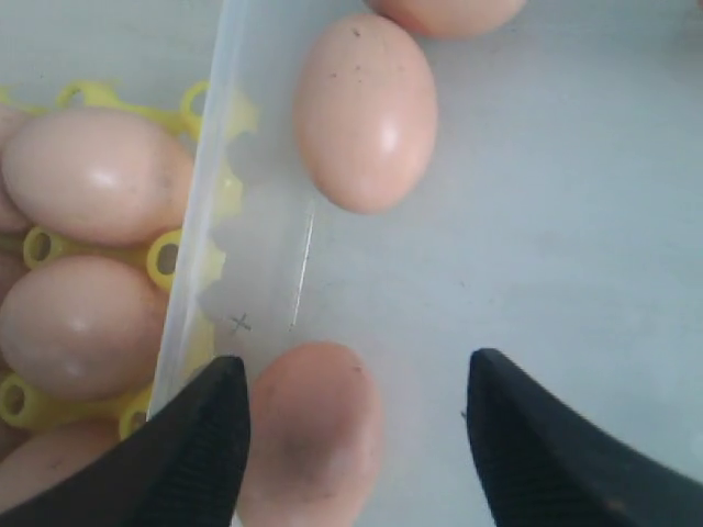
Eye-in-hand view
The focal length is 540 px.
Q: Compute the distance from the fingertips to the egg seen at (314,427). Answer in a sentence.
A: I'd put it at 2.4 centimeters.
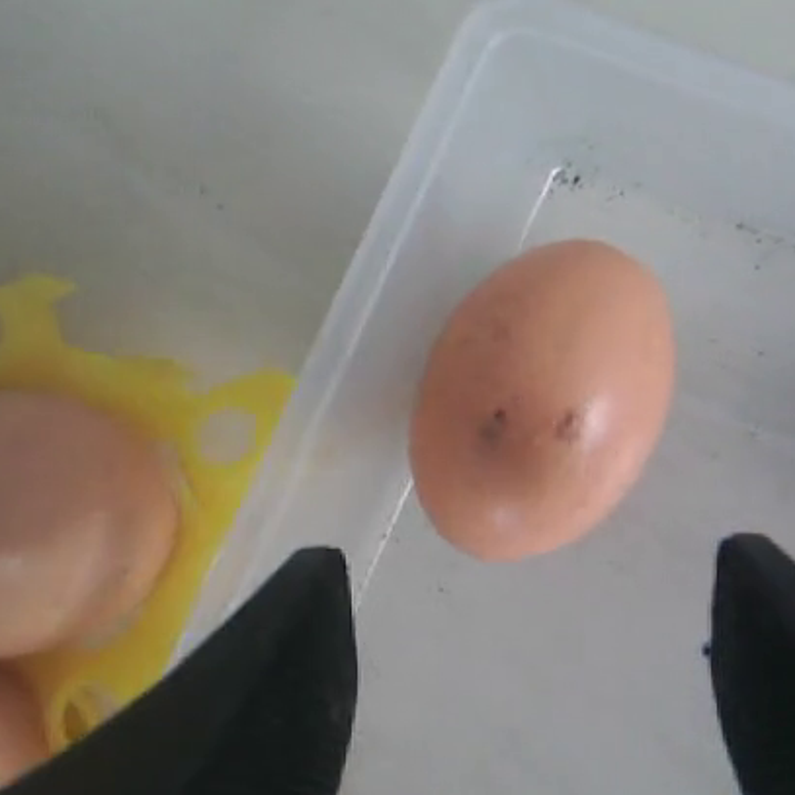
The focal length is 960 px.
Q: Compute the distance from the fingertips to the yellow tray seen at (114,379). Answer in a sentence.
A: I'd put it at 10.1 centimeters.
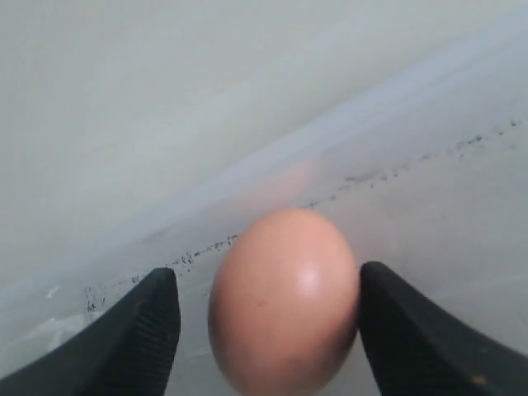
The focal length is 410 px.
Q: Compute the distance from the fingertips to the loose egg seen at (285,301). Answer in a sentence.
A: I'd put it at 1.8 centimeters.
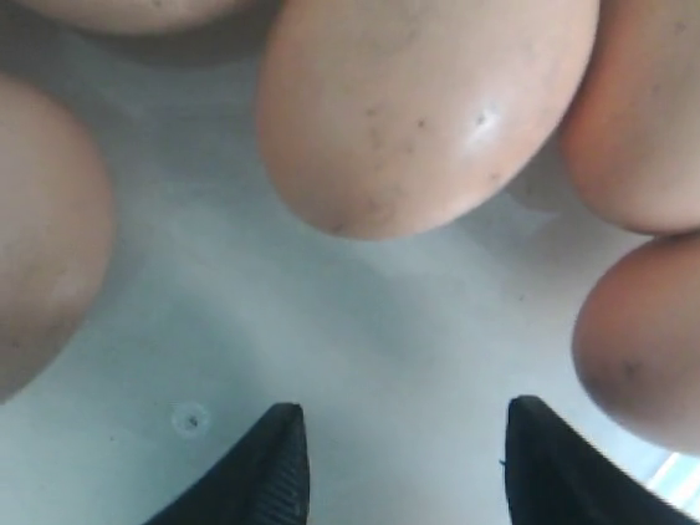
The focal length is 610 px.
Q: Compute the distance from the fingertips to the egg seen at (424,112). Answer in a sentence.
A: I'd put it at 6.9 centimeters.
